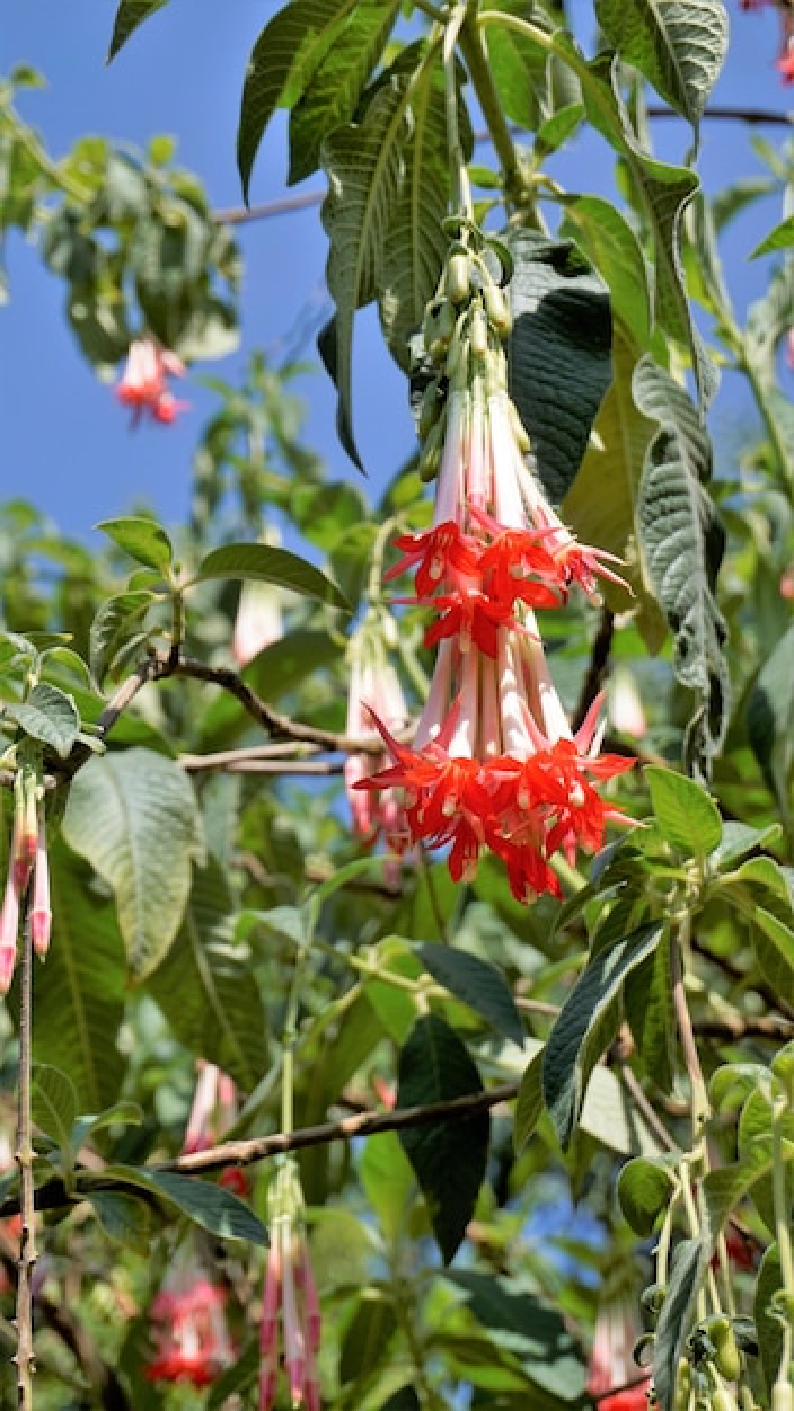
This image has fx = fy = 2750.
**Question:** Depth reading at the green leaf at <684, 553>?
**Answer:** About 622 millimetres

